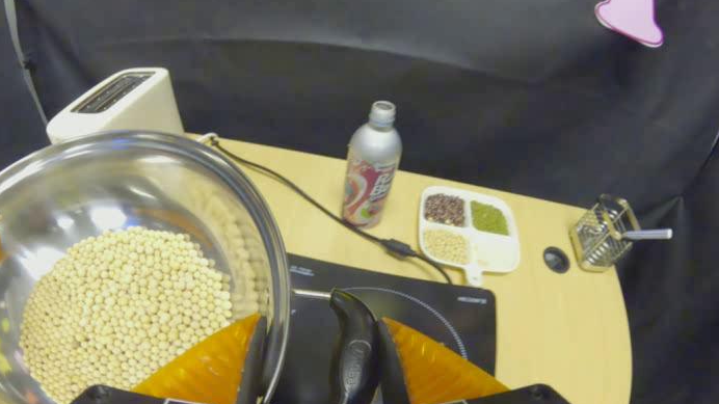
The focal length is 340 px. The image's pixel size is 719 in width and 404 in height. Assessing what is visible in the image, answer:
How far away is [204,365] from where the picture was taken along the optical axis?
9.1 centimetres

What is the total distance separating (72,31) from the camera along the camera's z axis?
408 mm

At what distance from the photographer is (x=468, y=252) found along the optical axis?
440 mm

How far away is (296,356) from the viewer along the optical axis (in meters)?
0.276

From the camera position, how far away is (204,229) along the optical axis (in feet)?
0.678

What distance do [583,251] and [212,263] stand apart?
52.2 cm

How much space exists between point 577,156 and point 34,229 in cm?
86.1

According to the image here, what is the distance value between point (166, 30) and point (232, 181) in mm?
549

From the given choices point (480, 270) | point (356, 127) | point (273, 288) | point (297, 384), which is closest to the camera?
point (273, 288)

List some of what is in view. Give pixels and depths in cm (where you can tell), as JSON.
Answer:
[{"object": "black induction cooktop", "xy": [426, 310], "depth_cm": 33.2}, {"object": "metal bottle", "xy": [371, 164], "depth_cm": 38.7}, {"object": "beans", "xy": [125, 310]}, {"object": "small wire basket", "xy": [603, 232]}, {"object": "pot", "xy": [114, 218], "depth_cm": 21.1}, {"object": "light wooden table", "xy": [561, 330], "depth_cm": 36.0}]

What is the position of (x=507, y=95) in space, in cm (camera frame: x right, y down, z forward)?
(28.0, -21.8, 54.6)

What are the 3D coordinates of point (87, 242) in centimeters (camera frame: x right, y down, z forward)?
(-21.3, 3.9, 19.9)

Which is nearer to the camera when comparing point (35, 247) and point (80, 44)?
point (35, 247)

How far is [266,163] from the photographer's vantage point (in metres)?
0.550

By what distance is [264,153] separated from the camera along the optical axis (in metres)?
0.572

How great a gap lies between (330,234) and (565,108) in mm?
515

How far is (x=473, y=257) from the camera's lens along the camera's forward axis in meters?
0.435

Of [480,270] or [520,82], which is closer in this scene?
[480,270]
